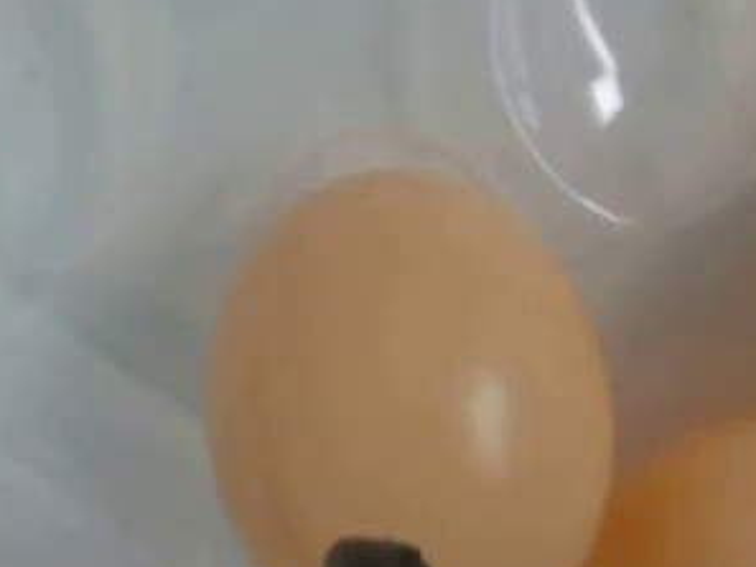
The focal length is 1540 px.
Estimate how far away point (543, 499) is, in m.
0.154
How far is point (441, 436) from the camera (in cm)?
15.1
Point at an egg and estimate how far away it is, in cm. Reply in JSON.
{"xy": [413, 405], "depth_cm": 15.2}
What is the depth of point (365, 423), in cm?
15.3
